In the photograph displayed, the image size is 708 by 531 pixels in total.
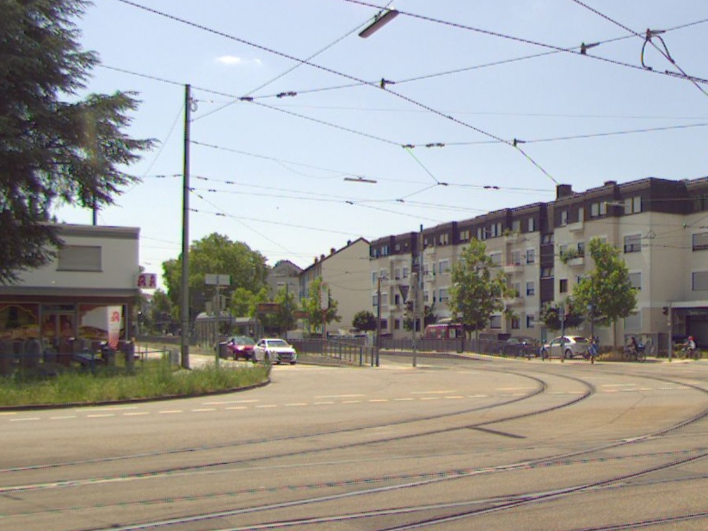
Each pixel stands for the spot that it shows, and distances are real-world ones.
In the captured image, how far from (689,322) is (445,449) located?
54944mm

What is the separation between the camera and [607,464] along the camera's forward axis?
9191 mm

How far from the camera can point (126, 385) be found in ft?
75.9

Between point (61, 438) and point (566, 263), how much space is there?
6055 cm

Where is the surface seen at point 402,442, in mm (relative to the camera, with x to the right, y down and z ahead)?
(655, 2284, 11218)

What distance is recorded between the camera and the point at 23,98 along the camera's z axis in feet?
98.2

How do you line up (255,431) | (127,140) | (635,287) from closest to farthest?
(255,431) < (127,140) < (635,287)

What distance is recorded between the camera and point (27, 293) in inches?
1918

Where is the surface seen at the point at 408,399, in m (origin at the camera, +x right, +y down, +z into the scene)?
(1.20, 2.76, 18.00)

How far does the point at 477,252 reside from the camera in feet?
222

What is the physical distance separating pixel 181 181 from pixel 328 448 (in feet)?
91.5

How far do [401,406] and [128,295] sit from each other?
3699 cm

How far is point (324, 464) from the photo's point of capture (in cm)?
969

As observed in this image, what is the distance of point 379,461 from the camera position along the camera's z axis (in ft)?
31.6

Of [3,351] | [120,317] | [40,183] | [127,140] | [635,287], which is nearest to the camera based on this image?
[3,351]

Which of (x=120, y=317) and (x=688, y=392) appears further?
(x=120, y=317)

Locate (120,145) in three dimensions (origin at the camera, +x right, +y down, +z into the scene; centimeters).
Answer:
(-848, -419, 3308)

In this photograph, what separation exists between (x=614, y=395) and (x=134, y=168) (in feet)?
77.8

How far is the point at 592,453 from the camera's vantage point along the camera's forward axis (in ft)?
33.0

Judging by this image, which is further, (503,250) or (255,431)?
(503,250)

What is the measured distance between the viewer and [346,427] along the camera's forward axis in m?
13.0

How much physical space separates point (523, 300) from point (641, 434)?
63.1m

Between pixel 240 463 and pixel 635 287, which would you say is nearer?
pixel 240 463
